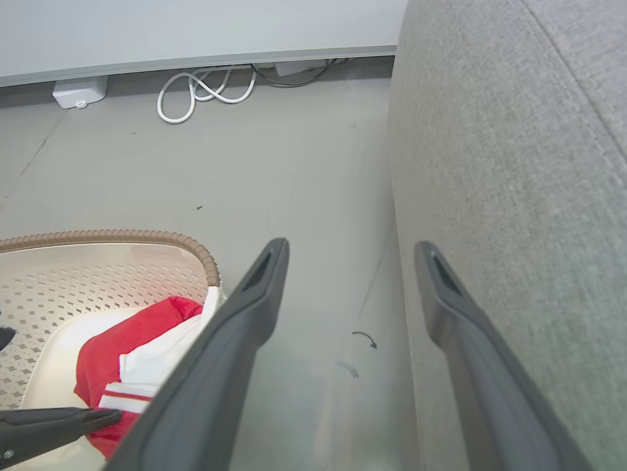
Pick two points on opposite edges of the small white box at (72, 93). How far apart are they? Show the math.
Actual span ~ 9.9 cm
Edge pixels: (53, 96), (105, 90)
Span in pixels = sqrt((105 - 53)**2 + (96 - 90)**2) = 52 px
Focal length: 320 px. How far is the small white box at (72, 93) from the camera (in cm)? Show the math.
Depth = focal length * actual span / span in pixels = 320 * 9.9 / 52 = 60.9 cm
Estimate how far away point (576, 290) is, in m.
0.097
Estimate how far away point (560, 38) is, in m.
0.130
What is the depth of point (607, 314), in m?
0.088
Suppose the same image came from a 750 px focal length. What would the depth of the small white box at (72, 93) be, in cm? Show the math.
Depth = focal length * actual span / span in pixels = 750 * 9.9 / 52 = 142.8 cm
